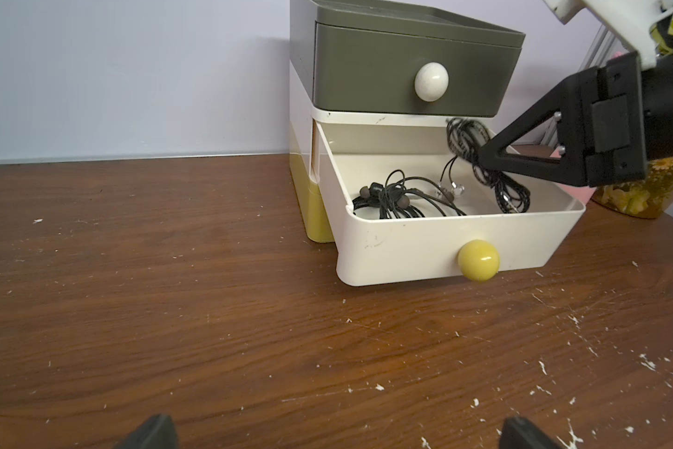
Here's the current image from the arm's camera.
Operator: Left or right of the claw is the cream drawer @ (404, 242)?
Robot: Right
